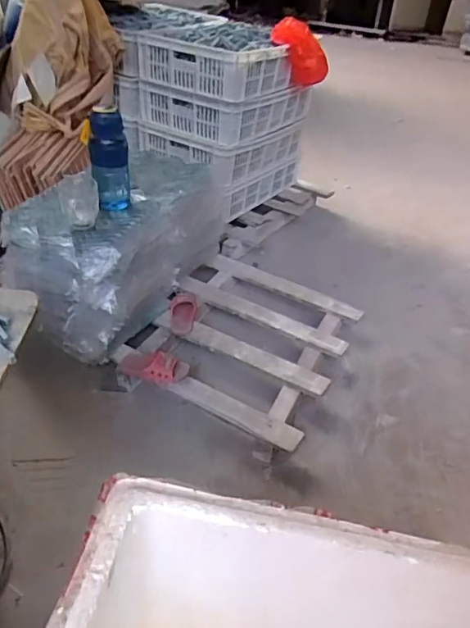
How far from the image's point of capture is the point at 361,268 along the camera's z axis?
177.9cm

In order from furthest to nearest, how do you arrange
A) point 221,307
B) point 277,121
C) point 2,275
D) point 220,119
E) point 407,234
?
point 407,234 → point 277,121 → point 220,119 → point 221,307 → point 2,275

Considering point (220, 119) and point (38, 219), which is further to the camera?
point (220, 119)

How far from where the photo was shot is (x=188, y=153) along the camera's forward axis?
173.3 centimetres

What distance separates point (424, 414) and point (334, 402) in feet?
0.779

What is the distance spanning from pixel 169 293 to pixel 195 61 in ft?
2.700

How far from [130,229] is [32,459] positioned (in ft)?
1.724

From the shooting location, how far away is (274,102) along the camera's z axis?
1.863m

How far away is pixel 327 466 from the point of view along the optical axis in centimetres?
105.7

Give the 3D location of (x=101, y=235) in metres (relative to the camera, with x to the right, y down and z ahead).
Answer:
(-0.279, -0.163, 1.026)

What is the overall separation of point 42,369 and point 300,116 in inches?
60.28

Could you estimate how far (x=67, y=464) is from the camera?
3.375 ft

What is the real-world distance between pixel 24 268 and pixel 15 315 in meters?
0.406

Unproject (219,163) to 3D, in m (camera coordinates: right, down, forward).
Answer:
(-0.051, -0.505, 1.656)

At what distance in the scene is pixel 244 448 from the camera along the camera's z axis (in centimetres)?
106.5

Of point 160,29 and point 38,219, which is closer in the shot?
point 38,219

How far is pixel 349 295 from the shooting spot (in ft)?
5.268

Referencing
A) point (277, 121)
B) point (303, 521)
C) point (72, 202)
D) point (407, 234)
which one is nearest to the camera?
point (303, 521)

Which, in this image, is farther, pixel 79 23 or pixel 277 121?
pixel 277 121

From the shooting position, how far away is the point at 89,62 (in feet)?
5.139

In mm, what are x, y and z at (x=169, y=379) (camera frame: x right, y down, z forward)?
(-147, 147, 1112)

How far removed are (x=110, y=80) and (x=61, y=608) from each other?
5.630 ft

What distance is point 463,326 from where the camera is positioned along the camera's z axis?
1.551 m
